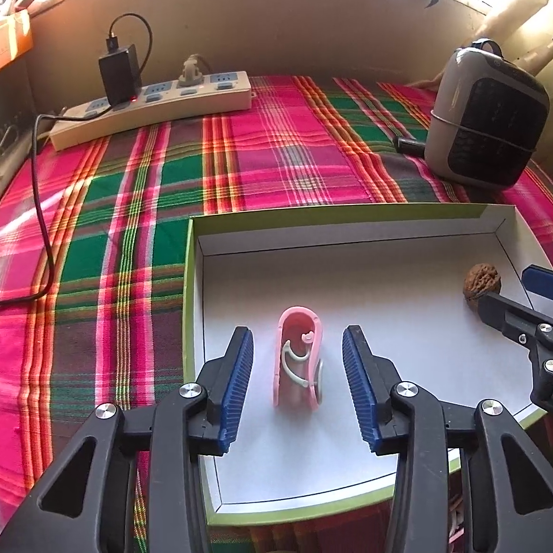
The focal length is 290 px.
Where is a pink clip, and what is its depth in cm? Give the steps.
Location: (300, 327)
Edges: (275, 357), (318, 358)
Span in pixels = sqrt((318 - 275)^2 + (358 - 357)^2) = 43 px
Real span ≈ 2.0 cm
Depth = focal length * real span / span in pixels = 290 * 2.0 / 43 = 13.5 cm
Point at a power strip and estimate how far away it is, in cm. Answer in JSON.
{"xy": [161, 102], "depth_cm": 25.8}
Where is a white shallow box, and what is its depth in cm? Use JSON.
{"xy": [387, 268], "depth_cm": 18.1}
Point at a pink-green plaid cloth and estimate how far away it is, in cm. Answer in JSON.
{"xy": [98, 310], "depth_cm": 14.7}
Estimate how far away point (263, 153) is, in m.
0.24
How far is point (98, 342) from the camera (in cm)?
13.6
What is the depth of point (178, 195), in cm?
20.6
